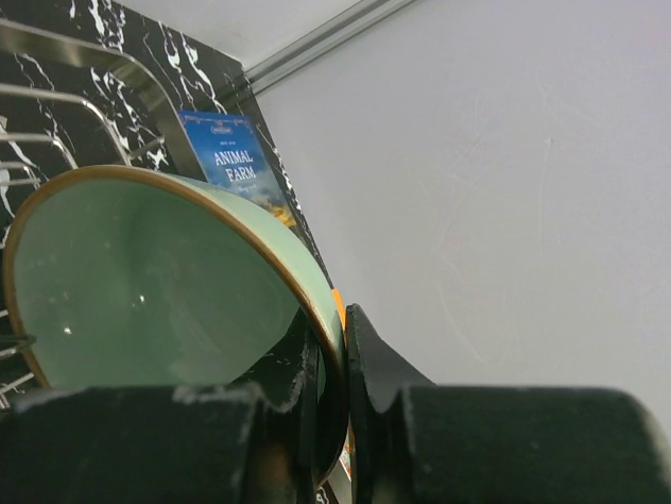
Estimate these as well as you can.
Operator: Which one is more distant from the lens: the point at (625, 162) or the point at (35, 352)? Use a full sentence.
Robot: In this photo, of the point at (625, 162) and the point at (35, 352), the more distant one is the point at (625, 162).
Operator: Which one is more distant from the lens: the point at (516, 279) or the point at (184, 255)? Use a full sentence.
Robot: In this photo, of the point at (516, 279) and the point at (184, 255), the more distant one is the point at (516, 279).
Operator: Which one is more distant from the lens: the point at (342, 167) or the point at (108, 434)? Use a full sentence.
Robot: In this photo, of the point at (342, 167) and the point at (108, 434), the more distant one is the point at (342, 167).
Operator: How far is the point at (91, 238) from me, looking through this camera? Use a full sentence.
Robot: The camera is separated from the point at (91, 238) by 15.4 centimetres.
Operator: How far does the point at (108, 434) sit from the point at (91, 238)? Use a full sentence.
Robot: The point at (91, 238) and the point at (108, 434) sit about 14.3 centimetres from each other.
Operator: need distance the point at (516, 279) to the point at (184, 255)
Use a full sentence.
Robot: As the crow flies, the point at (516, 279) to the point at (184, 255) is 51.0 centimetres.
